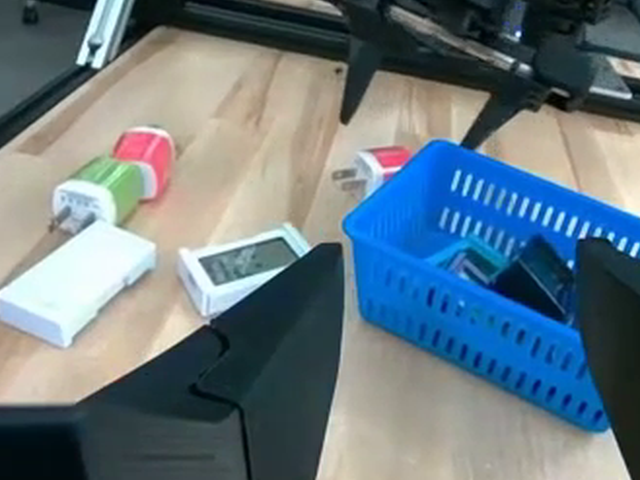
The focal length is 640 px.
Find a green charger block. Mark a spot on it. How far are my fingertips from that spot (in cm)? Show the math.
Where the fingertips would meet: pixel (474, 275), depth: about 10.9 cm
Green charger block: pixel (102, 191), depth: about 31.4 cm
Ahead = object depth - fingertip depth = 31.4 - 10.9 = 20.5 cm
Right of the fingertips: about -16.5 cm
Down from the fingertips: about -0.6 cm
Distance = sqrt(ahead^2 + right^2 + down^2) = sqrt(20.5^2 + (-16.5)^2 + (-0.6)^2) = 26.3 cm
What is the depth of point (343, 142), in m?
0.461
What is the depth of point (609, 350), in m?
0.091
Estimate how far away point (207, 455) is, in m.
0.051
